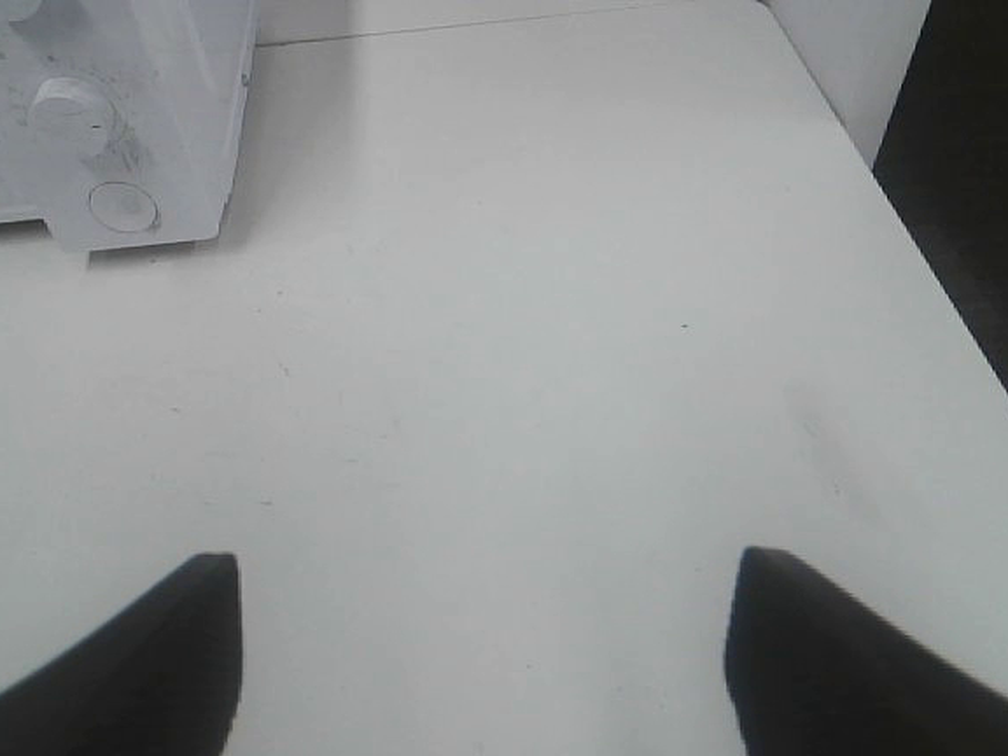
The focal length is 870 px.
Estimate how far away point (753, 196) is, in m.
0.55
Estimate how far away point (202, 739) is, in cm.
10.4
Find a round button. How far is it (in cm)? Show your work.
Pixel: (125, 209)
Edges: (90, 207), (156, 207)
Size in the image = 156 − 90 = 66 px
Real size ≈ 3.6 cm
Distance = focal length × real size / size in the image = 870 × 3.6 / 66 = 47.5 cm
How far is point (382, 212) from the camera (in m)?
0.56
